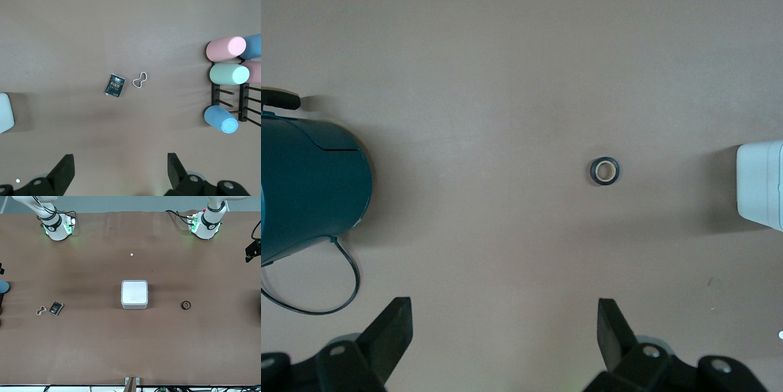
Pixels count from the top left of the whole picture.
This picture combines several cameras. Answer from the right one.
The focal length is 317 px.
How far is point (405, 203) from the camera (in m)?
0.63
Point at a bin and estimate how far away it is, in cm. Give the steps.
Location: (759, 184)
Endpoints: (759, 143), (759, 223)
Apparent span = 223 - 143 = 80 px
Real span ~ 13.6 cm
Depth = focal length * real span / apparent span = 317 * 13.6 / 80 = 53.9 cm
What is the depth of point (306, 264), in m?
0.66
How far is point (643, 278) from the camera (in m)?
0.63
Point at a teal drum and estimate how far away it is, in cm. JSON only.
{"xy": [310, 192], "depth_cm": 44.7}
